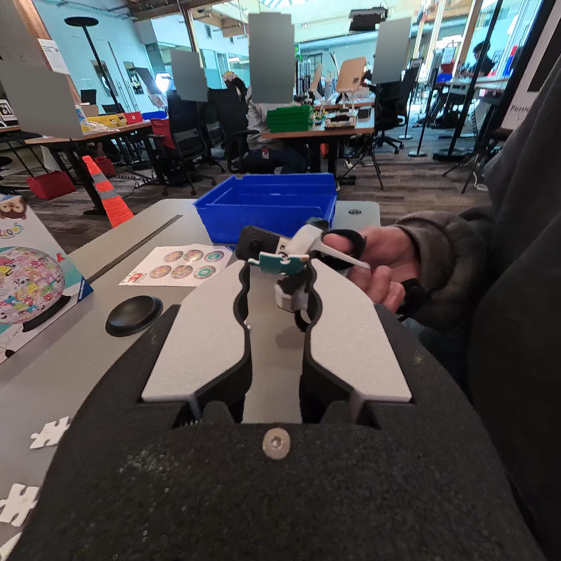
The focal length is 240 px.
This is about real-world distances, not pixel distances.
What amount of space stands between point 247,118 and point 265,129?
1.358 feet

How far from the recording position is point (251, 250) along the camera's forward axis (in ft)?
0.917

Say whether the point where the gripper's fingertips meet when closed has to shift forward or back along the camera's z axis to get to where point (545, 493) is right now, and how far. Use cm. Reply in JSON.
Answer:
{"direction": "forward", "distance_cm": 2.9}

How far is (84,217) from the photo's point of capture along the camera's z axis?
8.804ft

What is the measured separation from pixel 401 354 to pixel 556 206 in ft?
0.791

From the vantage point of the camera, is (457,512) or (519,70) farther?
(519,70)

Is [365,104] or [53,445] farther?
[365,104]

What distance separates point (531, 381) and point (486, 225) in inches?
7.37

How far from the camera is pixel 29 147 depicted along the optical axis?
397.3 cm

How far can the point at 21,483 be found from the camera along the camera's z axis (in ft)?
0.767

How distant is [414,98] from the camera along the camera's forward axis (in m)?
4.235

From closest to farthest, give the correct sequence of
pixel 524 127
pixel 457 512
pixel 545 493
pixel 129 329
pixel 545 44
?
pixel 457 512 < pixel 545 493 < pixel 524 127 < pixel 129 329 < pixel 545 44

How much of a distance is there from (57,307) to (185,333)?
0.493 metres

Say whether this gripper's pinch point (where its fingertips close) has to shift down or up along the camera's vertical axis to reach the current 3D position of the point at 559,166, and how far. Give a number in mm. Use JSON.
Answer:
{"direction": "up", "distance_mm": 84}

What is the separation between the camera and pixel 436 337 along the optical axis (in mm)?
331

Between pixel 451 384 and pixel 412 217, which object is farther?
pixel 412 217

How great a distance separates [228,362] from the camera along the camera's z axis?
70mm

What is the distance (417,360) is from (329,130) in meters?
1.759

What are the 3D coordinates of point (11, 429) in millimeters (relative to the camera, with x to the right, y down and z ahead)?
(-315, 174, 276)

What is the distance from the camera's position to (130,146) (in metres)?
4.628

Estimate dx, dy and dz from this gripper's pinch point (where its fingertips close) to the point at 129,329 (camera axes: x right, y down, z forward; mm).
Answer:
(-237, 87, 229)

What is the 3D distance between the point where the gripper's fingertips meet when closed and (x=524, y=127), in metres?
0.307

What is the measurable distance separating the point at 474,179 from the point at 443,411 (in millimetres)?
3436

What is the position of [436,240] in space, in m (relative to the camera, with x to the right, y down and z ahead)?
(0.161, -0.042, 0.242)

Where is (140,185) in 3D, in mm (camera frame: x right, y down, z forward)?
(-2043, -1384, 3446)

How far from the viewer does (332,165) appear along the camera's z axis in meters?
2.480

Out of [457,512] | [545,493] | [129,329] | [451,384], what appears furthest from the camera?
[129,329]
